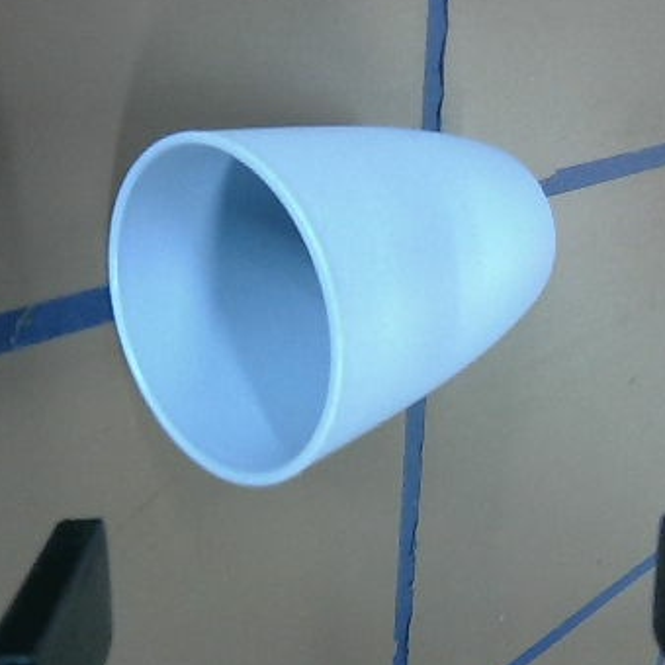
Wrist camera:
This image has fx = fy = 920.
Before approaching the cup at (284,345), the arm must first move 0.022 m left and 0.011 m up.
